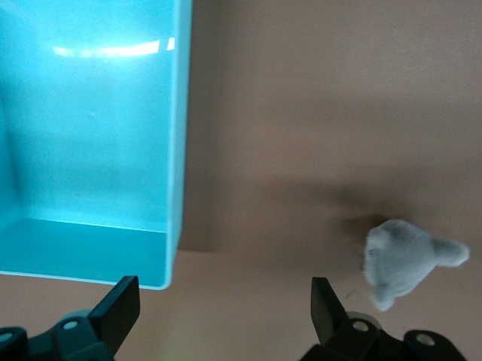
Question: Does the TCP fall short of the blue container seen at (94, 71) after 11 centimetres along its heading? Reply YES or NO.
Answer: YES

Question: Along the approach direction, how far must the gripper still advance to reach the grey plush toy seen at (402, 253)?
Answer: About 19.2 centimetres.

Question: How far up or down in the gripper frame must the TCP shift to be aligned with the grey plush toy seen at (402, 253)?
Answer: The TCP, moving up or down in the end effector's frame to center on the grey plush toy seen at (402, 253), needs to go 4.2 centimetres down.

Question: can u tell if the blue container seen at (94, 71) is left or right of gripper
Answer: Left!

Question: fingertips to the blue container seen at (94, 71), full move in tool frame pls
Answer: You'd move 15.8 centimetres left, 17.4 centimetres up and 17.8 centimetres forward.

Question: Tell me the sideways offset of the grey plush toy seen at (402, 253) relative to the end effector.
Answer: Probably 20.7 centimetres right.

